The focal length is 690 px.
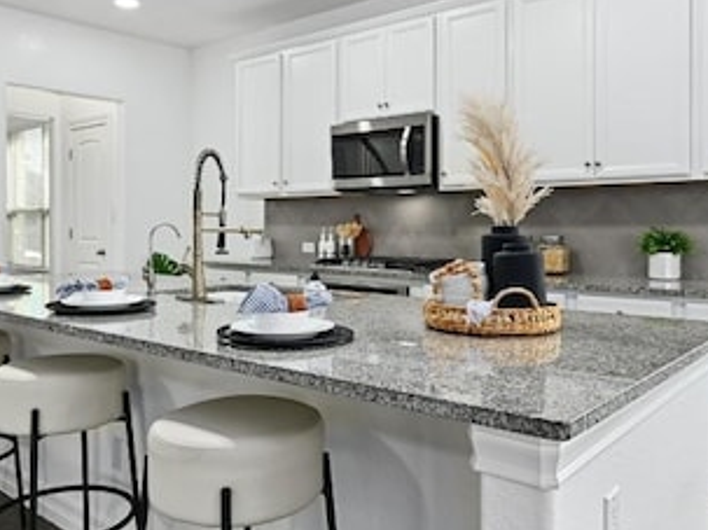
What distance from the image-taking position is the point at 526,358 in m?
1.41

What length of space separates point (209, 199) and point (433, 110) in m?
2.45

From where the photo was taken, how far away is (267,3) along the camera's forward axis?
4826mm

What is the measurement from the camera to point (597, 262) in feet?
12.4

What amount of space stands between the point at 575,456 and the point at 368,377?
0.36 meters

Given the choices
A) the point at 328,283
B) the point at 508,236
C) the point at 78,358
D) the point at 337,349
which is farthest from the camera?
the point at 328,283

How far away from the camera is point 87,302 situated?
204 cm

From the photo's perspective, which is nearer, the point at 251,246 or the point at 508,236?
the point at 508,236

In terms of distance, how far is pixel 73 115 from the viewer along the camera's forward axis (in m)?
6.23

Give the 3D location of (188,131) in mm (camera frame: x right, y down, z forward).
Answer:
(-1482, -1192, 6075)

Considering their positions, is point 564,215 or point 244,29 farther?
point 244,29

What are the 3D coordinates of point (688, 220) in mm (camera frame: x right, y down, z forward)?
(1649, -226, 3483)

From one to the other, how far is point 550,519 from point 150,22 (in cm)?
507

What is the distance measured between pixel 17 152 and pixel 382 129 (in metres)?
4.83

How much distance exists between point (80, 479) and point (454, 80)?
109 inches

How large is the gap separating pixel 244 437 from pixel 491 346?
56 centimetres

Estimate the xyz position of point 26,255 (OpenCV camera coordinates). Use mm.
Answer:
(-3441, -107, 7180)

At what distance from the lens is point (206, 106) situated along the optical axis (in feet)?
19.5

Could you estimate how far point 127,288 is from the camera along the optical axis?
2.54m

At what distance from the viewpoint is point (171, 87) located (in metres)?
5.91

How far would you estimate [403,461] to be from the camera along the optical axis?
160 centimetres

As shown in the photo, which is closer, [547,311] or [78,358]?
[547,311]

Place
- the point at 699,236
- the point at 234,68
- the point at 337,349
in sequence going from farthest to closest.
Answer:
the point at 234,68
the point at 699,236
the point at 337,349
